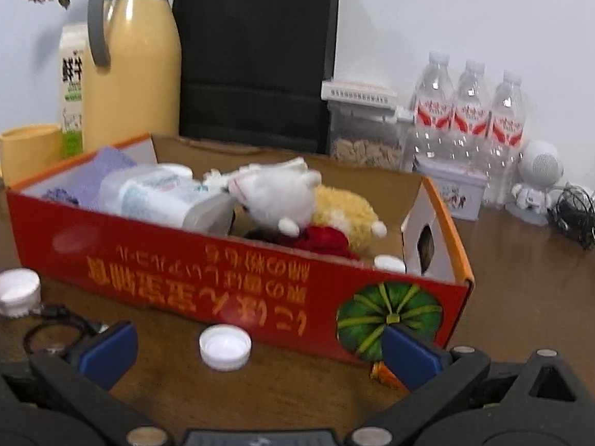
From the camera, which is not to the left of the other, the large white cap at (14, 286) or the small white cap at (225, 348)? the small white cap
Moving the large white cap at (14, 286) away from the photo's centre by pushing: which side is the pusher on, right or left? right
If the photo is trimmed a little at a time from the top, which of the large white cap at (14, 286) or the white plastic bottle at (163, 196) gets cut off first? the white plastic bottle
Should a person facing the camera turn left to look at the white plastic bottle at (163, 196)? no
